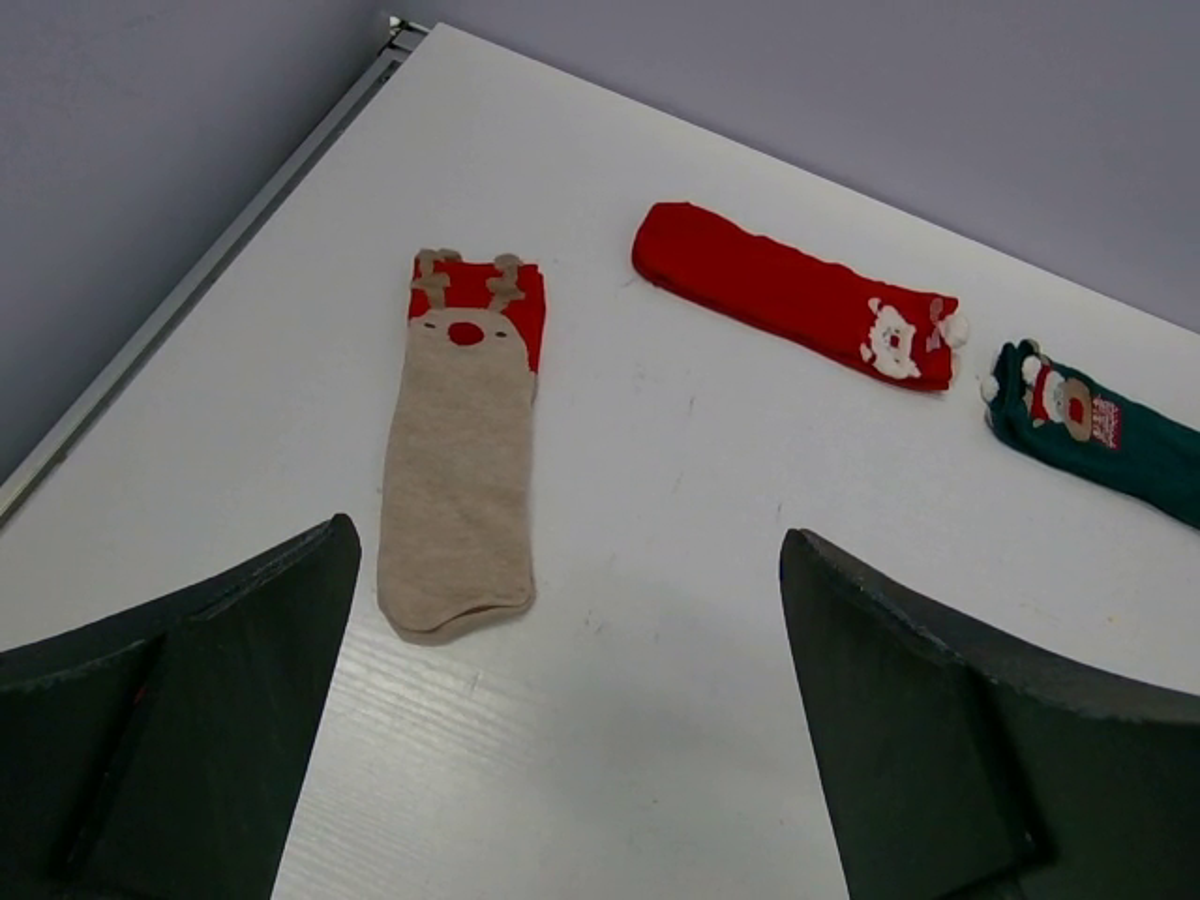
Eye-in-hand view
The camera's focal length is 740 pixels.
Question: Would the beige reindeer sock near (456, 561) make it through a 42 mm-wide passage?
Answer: no

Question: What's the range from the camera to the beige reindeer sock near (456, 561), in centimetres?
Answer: About 38.0 cm.

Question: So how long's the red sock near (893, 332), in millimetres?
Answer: It's 235 mm long.

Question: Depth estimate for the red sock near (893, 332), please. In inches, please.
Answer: Roughly 20.3 in from the viewpoint.

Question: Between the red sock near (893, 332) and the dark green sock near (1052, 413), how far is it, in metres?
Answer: Somewhere around 0.125 m.

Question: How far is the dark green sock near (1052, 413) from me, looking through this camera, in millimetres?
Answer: 511 mm, roughly.

